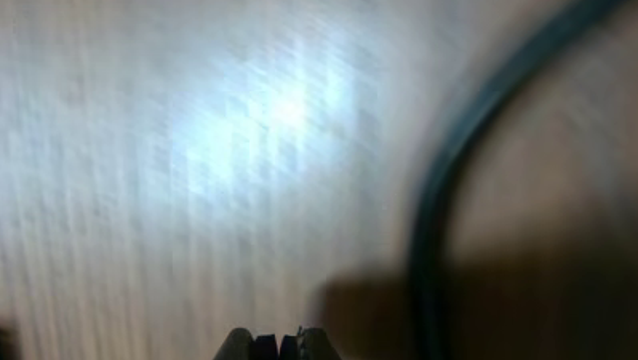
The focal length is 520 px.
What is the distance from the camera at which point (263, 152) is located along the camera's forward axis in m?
0.10

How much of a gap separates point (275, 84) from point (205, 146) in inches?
0.81

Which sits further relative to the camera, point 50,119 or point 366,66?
point 50,119

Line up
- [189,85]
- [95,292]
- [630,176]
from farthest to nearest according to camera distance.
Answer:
[95,292] → [189,85] → [630,176]

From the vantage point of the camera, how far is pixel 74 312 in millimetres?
133

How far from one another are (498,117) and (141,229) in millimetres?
79

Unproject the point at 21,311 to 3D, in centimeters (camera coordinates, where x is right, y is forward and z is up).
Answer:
(-8.5, 14.2, -3.8)

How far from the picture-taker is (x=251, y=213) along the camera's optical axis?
4.05 inches

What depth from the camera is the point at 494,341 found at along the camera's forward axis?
9.1 centimetres

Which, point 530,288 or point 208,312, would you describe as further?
point 208,312

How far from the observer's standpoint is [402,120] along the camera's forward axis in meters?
0.09

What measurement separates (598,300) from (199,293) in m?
0.08

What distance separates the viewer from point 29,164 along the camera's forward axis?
12.5 centimetres

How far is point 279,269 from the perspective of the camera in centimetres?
10.4

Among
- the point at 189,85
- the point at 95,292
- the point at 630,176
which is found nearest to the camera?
the point at 630,176

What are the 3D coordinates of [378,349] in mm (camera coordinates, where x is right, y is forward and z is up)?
(11, 100, -32)

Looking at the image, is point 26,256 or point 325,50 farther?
point 26,256

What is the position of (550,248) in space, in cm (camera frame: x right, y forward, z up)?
(3.6, 8.3, -1.1)

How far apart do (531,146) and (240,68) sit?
0.05 meters

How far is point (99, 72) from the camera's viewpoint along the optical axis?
10.8 cm

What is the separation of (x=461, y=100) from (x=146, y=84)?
0.06 meters

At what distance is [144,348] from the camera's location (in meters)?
0.13
